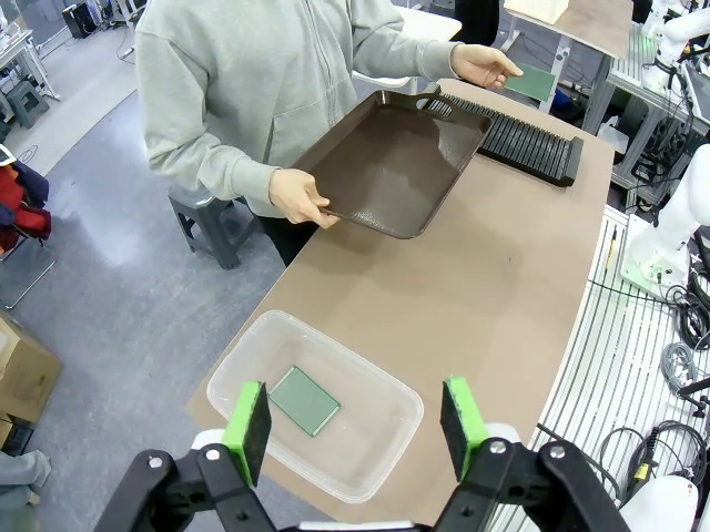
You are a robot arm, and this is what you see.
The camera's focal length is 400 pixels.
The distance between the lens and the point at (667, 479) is 16.4 inches.
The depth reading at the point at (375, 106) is 33.0 inches.
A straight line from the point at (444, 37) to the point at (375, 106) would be 28.6 inches long.
